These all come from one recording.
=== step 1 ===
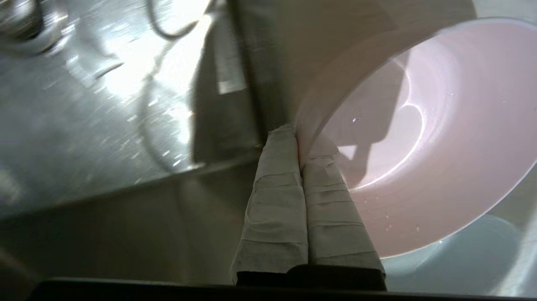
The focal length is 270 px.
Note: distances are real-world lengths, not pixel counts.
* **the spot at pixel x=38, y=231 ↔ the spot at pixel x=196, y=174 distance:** 24.7 cm
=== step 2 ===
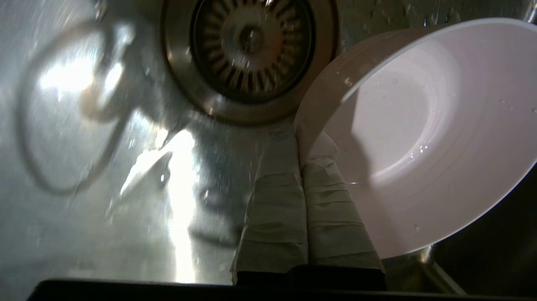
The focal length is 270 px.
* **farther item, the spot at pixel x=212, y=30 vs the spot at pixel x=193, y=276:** the spot at pixel x=193, y=276
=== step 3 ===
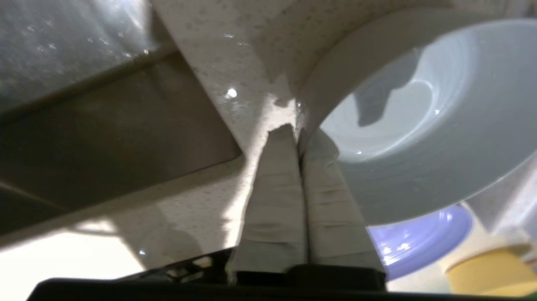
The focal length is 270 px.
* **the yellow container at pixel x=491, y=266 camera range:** 35.6 cm
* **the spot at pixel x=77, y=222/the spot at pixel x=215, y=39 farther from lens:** the spot at pixel x=77, y=222
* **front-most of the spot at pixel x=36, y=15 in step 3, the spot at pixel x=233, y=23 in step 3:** the spot at pixel x=233, y=23 in step 3
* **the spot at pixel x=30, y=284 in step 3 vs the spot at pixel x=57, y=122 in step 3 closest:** the spot at pixel x=30, y=284 in step 3
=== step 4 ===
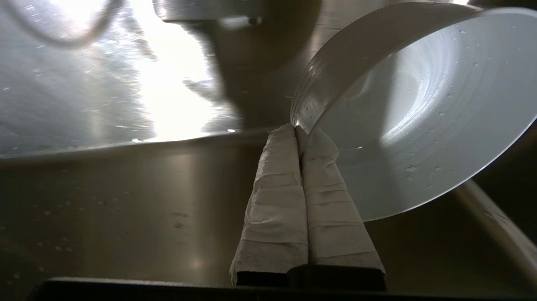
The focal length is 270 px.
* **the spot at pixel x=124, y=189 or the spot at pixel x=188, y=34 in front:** the spot at pixel x=188, y=34
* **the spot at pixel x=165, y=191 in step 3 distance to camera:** 20.4 cm
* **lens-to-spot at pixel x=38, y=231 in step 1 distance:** 39.7 cm
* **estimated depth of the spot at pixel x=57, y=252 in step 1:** 38.9 cm
